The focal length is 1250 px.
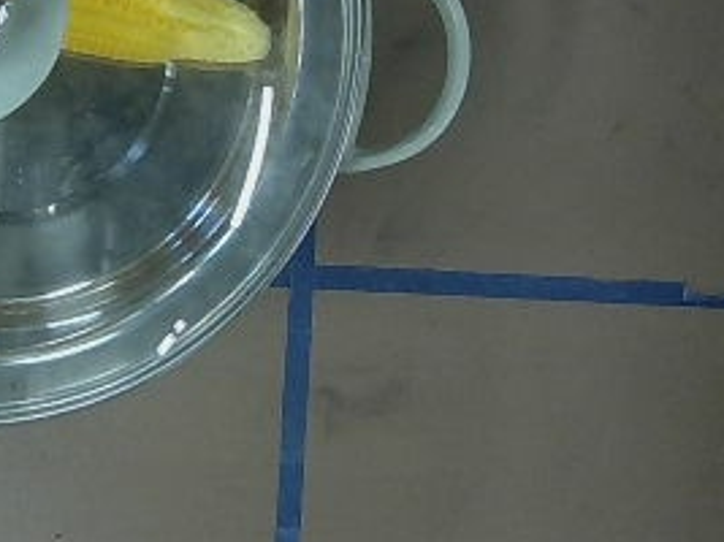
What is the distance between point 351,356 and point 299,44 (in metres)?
0.167

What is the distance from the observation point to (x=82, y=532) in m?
0.508

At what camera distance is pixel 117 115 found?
0.455 meters

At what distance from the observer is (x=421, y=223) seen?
51.3 centimetres

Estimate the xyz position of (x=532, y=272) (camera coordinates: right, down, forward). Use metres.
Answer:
(0.067, 0.000, 0.522)

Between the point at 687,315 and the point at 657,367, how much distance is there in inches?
0.94

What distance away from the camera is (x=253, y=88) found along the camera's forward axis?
1.418 ft

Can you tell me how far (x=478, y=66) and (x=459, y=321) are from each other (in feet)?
0.337

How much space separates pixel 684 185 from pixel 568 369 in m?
0.087

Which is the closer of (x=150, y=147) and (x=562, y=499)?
(x=150, y=147)

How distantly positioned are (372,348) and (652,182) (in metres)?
0.130

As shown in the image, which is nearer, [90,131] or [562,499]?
[90,131]

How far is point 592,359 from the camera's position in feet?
1.734

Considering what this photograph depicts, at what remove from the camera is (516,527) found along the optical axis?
1.744 ft

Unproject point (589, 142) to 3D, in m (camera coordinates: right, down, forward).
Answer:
(0.090, -0.052, 0.519)

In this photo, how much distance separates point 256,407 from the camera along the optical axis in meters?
0.512

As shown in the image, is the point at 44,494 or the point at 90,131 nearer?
the point at 90,131

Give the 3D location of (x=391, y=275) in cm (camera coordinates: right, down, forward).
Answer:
(1.1, 0.1, 51.4)

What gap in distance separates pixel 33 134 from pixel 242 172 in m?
0.085

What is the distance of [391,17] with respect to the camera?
1.639 feet

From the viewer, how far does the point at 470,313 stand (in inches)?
20.47
